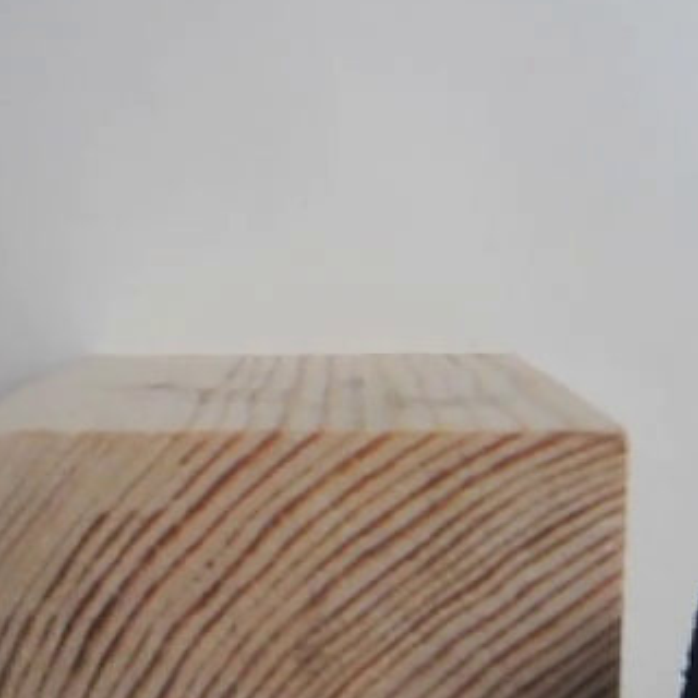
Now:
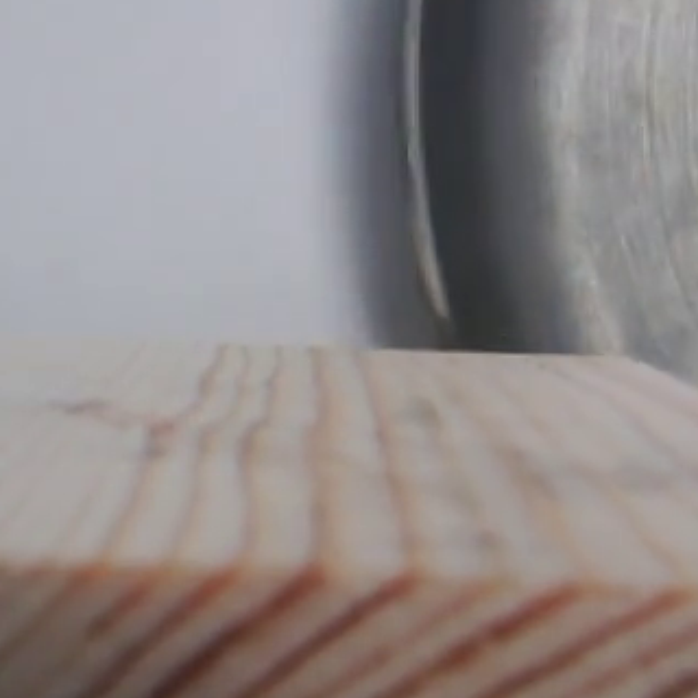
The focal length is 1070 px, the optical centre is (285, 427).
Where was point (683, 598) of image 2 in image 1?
moved
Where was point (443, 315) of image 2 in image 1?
out of view
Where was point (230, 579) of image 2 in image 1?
moved
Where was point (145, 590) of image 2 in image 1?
moved
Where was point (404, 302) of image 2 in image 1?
out of view
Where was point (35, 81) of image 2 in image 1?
out of view
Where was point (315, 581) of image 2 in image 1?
moved
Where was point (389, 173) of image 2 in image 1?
out of view
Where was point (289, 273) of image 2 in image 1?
out of view
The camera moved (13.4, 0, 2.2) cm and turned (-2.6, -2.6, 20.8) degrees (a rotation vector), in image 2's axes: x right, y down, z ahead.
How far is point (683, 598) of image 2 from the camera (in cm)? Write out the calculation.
Match in image 1: it moved, so can't triangulate
Depth by eye ≈ 5.3 cm
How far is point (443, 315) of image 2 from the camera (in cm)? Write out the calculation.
Match in image 1: out of view, so can't triangulate
Depth by eye ≈ 16.6 cm
